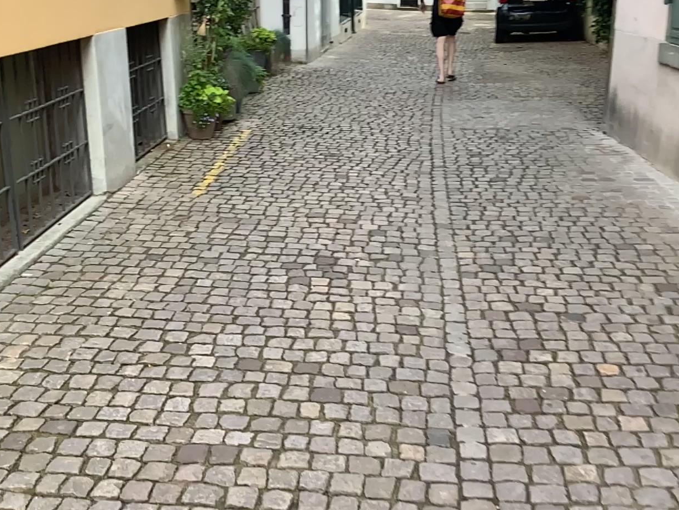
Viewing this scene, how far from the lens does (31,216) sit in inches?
177

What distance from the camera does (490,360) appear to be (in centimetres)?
339

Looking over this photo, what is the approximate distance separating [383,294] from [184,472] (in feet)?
5.33

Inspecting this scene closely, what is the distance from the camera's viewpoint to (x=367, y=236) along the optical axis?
485cm

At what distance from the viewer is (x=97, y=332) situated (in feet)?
11.6

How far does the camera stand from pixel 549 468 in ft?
8.82

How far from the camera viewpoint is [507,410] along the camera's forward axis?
3.03 m

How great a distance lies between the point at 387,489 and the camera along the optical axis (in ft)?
8.49

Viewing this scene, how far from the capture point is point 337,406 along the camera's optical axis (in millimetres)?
3031

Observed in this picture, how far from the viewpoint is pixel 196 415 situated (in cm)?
295

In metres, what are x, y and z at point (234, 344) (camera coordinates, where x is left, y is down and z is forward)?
(0.41, 0.35, 3.47)

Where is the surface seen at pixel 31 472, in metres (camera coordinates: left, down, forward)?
(0.90, 0.64, 2.60)

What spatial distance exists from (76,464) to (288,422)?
0.68m

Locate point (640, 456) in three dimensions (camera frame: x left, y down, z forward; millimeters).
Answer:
(-917, 612, 2742)
